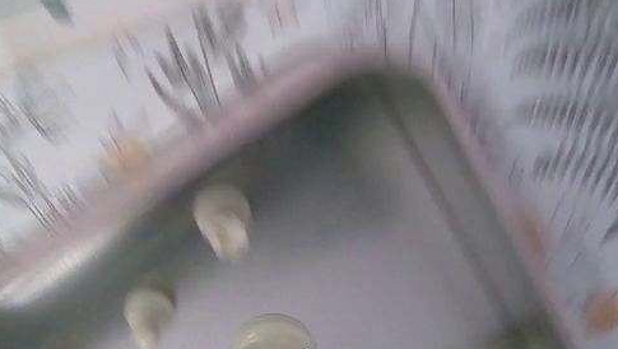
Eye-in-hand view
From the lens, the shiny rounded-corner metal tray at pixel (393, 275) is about 201 millimetres away.
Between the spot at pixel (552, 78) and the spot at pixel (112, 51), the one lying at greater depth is the spot at pixel (552, 78).
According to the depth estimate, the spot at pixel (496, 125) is 200 millimetres from the camera.
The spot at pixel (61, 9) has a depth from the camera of 161 millimetres.
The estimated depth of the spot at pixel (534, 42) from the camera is 197 millimetres.
